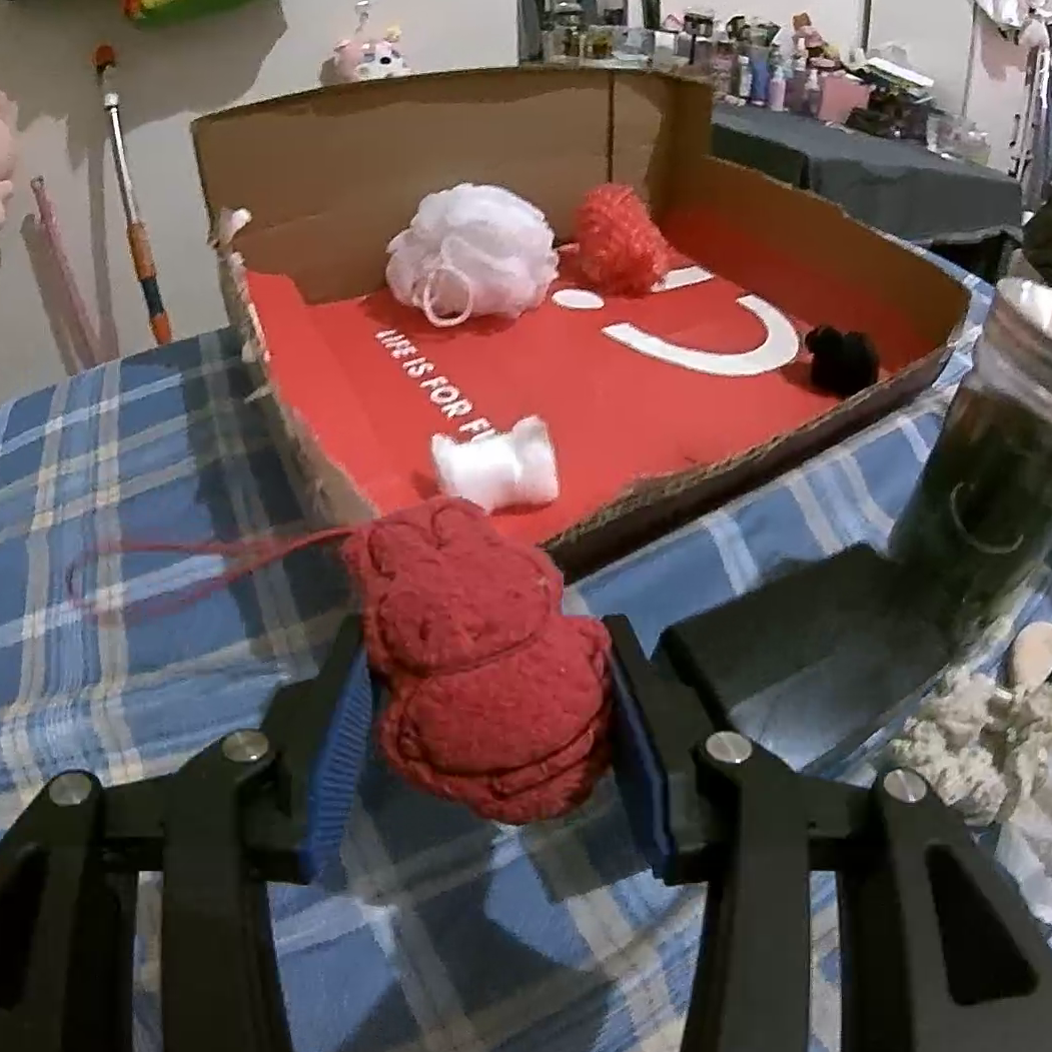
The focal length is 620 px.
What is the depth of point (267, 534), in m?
0.23
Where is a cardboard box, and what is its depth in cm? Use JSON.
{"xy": [330, 172], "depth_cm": 32.3}
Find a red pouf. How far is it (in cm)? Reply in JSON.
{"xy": [496, 715], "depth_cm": 9.3}
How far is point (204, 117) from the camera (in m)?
0.27
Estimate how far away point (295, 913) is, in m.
0.12
